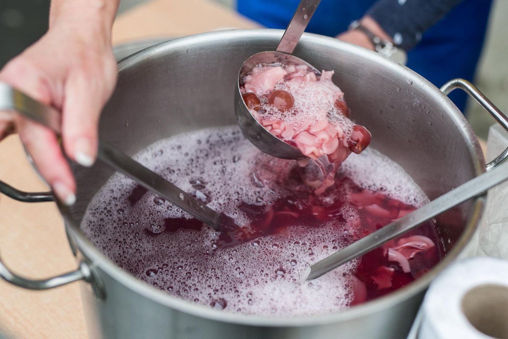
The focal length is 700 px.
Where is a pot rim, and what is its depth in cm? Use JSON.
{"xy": [312, 318], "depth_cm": 62.1}
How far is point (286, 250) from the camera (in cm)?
86.0
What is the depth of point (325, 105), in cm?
88.8
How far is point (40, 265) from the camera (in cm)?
90.7
